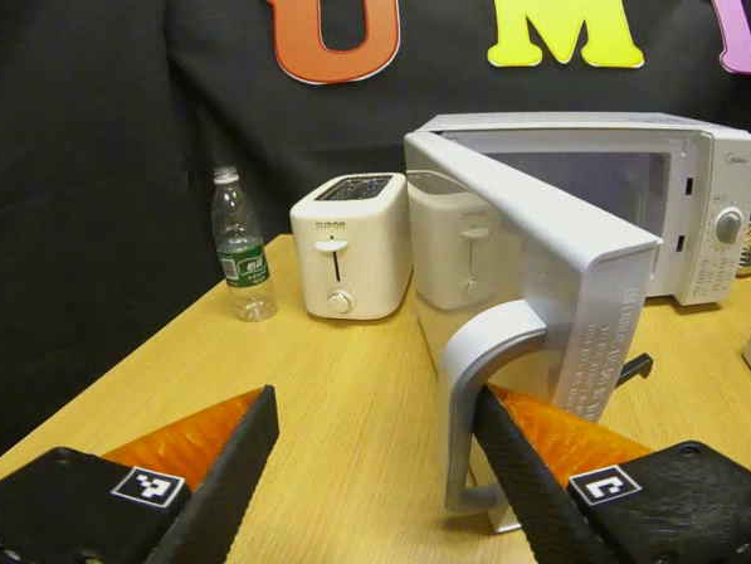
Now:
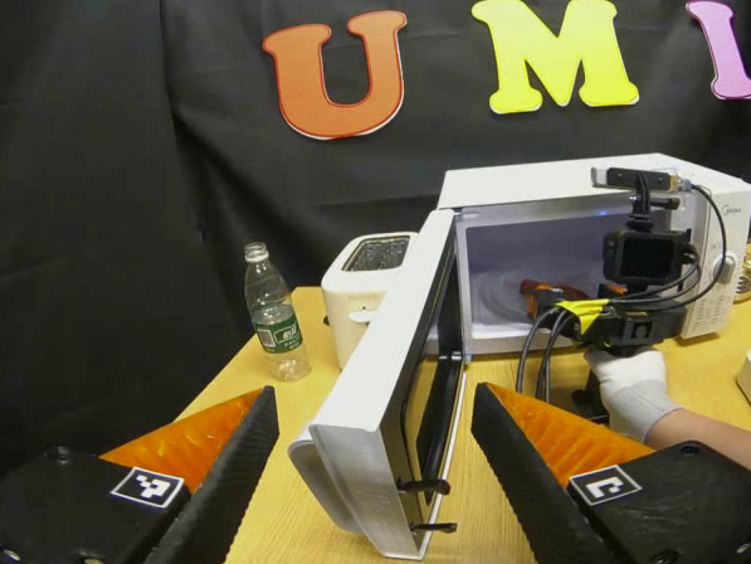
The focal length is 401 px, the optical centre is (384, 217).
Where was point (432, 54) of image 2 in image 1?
[431, 7]
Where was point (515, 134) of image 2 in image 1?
[513, 88]
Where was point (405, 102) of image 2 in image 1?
[401, 51]
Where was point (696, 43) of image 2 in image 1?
[705, 16]
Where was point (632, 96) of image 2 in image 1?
[636, 60]
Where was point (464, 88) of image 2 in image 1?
[462, 41]
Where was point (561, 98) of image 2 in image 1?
[562, 56]
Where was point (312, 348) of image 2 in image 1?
[280, 287]
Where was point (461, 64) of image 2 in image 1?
[460, 18]
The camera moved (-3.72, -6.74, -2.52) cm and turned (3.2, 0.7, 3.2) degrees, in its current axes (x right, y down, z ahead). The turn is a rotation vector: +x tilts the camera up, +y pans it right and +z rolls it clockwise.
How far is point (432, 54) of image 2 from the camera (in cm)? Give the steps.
In image 1: (431, 7)
Lens distortion: too large to triangulate
Depth by eye ≈ 75.5 cm
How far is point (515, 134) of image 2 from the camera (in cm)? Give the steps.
In image 1: (513, 88)
Lens distortion: too large to triangulate
Depth by eye ≈ 77.6 cm
